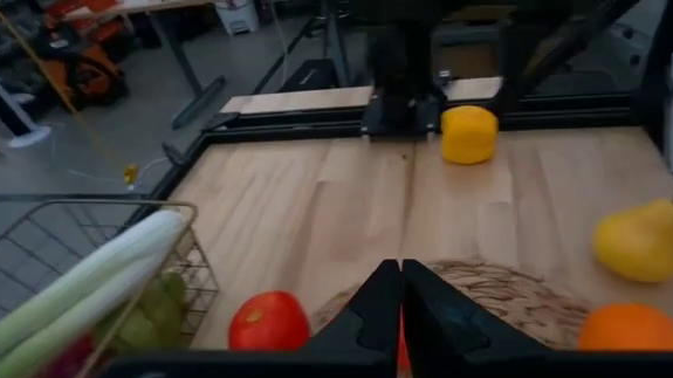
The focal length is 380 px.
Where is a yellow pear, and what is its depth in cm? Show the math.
Location: (641, 234)
Edges: (638, 280), (644, 205)
Size in the image = √((644 − 638)² + (280 − 205)²) = 75 px
Actual size ≈ 7.3 cm
Distance = focal length × actual size ÷ size in the image = 380 × 7.3 ÷ 75 = 37.0 cm
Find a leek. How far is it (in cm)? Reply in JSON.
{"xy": [145, 240], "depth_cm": 34.4}
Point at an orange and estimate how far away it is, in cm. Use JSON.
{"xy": [626, 327], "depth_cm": 26.4}
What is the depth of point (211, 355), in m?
0.04
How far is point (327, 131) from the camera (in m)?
0.66
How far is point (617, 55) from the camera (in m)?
2.31
